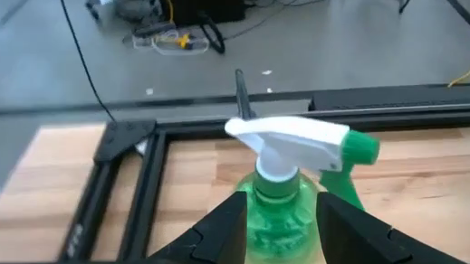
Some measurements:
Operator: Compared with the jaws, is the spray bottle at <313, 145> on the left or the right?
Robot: Right
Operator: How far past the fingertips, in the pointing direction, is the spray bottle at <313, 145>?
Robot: Approximately 1.9 inches
